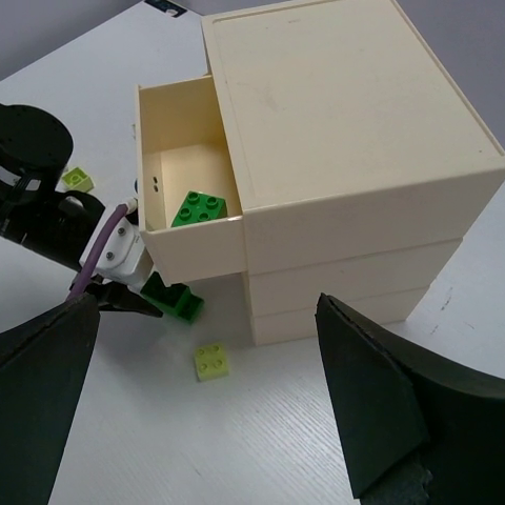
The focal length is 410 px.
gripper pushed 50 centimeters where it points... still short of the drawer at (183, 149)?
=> no
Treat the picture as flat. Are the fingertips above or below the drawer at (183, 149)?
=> below
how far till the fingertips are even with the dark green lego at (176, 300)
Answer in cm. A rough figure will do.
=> about 17 centimeters
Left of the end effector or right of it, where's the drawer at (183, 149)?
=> left
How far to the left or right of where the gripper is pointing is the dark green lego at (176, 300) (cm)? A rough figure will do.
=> 5 centimeters left
